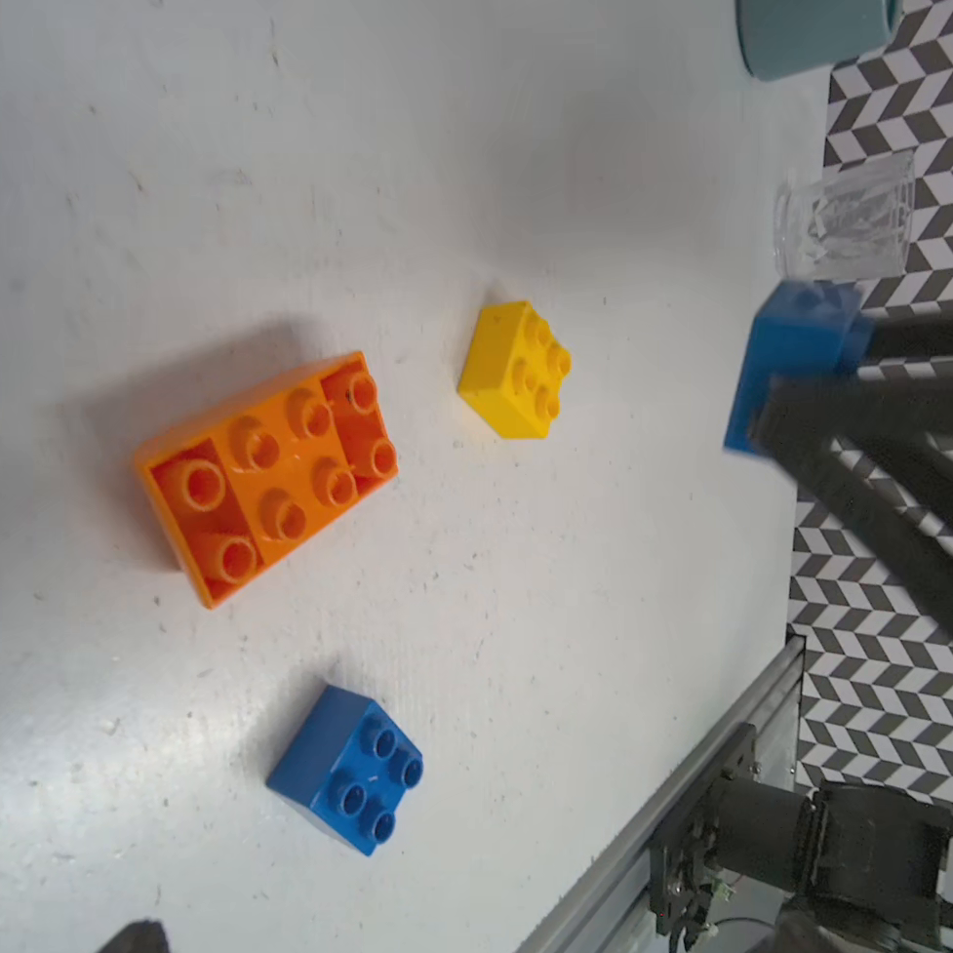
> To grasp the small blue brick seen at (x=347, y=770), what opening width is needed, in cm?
4 cm
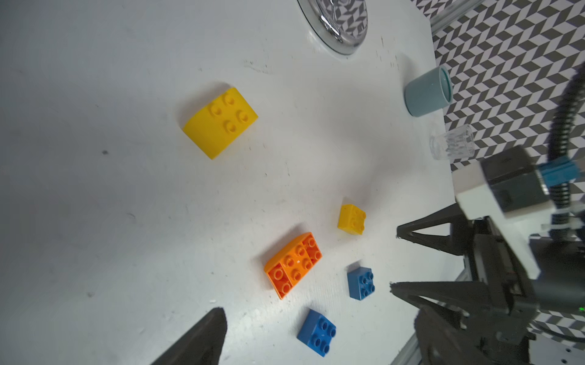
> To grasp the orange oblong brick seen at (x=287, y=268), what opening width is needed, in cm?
4 cm
